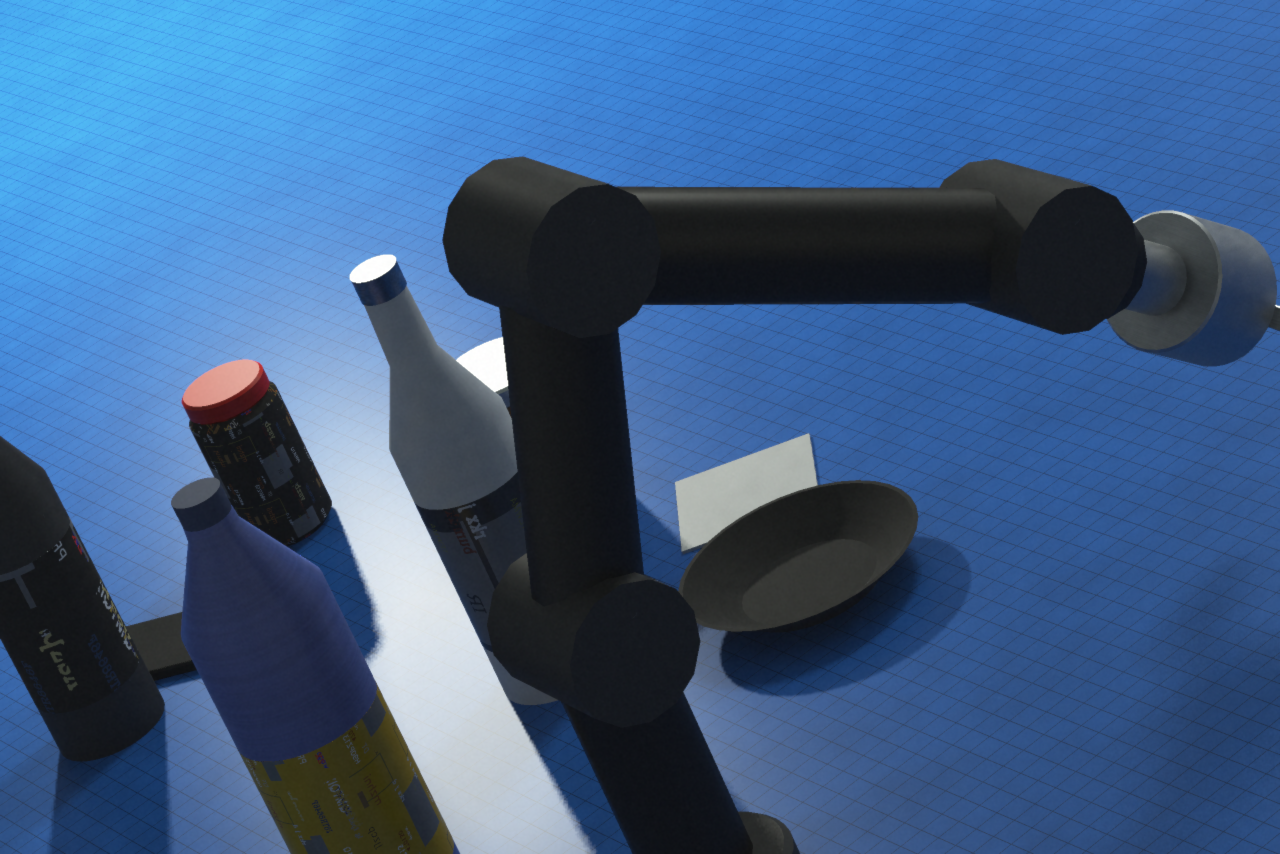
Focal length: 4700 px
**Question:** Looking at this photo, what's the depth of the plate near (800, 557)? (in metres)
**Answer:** 2.95 m

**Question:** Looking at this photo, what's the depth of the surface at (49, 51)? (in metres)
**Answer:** 4.27 m

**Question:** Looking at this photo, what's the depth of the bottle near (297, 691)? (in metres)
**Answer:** 2.64 m

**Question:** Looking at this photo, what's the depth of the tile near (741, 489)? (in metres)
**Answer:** 3.06 m

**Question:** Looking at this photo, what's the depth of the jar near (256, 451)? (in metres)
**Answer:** 3.20 m

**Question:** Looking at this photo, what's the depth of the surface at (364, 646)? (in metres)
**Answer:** 3.07 m

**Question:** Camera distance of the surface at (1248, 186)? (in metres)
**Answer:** 3.15 m

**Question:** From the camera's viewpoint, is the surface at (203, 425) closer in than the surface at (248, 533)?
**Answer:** nope

